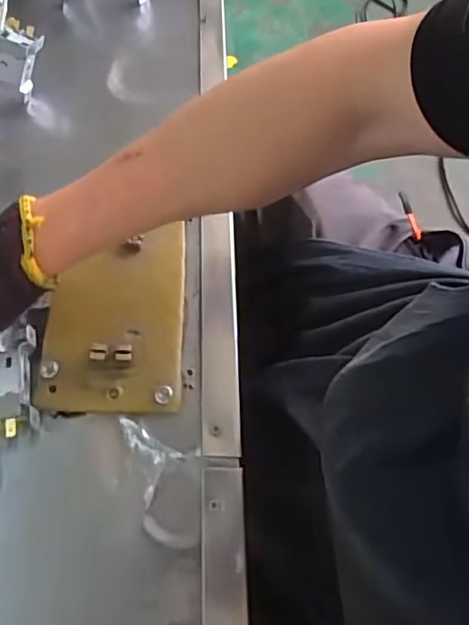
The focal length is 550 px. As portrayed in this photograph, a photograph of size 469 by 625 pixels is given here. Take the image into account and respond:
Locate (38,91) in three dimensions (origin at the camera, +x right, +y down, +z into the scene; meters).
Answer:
(-0.192, -0.218, 0.487)

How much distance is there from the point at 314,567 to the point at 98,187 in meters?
0.301

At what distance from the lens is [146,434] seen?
15.35 inches

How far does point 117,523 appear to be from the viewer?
388 mm

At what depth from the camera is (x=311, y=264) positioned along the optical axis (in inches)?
20.94

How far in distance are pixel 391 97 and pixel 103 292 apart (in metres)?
0.242

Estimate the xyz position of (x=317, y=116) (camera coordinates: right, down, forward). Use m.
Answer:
(0.044, -0.110, 0.291)

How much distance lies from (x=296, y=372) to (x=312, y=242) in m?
0.121

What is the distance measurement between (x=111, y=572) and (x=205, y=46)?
455mm

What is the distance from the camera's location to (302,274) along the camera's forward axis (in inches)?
21.12

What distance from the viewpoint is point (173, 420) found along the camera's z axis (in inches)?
15.61

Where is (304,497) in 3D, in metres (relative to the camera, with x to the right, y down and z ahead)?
(0.047, 0.125, 0.463)

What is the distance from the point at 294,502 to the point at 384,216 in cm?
26.9

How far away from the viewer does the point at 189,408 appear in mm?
401

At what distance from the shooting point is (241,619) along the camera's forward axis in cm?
39.3

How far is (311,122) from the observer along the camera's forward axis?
29.3 cm

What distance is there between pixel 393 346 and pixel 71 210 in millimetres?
213

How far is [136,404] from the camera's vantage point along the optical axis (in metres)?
0.394
